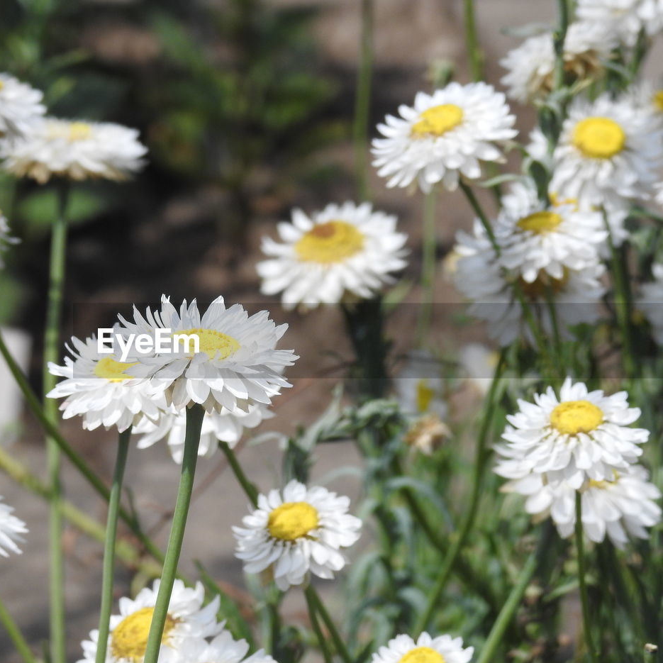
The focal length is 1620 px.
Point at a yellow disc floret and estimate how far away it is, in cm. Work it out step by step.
Position in the image: (330, 242)
Edges: (294, 250), (362, 235)
Size in pixels = sqrt((362 - 294)^2 + (250 - 235)^2) = 70 px
Real size ≈ 1.6 cm
Depth = focal length * real size / size in pixels = 1620 * 1.6 / 70 = 37.0 cm
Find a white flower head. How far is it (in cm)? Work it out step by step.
Position in the image: (218, 356)
Edges: (122, 330), (293, 363)
Size in pixels = sqrt((293 - 122)^2 + (363 - 330)^2) = 174 px
Real size ≈ 2.7 cm
Depth = focal length * real size / size in pixels = 1620 * 2.7 / 174 = 25.1 cm
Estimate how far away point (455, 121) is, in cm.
33.1
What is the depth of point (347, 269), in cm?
37.3
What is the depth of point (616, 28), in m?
0.37
